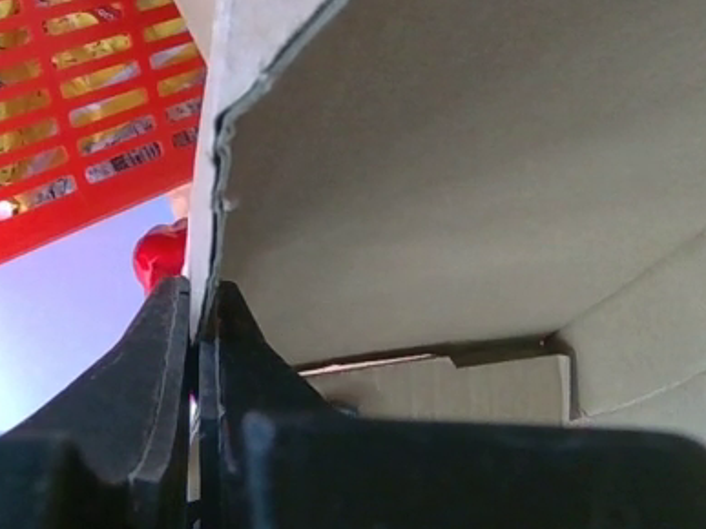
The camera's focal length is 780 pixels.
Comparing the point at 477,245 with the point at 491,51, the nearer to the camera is the point at 491,51.
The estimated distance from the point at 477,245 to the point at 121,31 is 27 cm.
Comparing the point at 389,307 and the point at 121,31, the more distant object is the point at 121,31.
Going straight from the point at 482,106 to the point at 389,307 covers 9 cm.
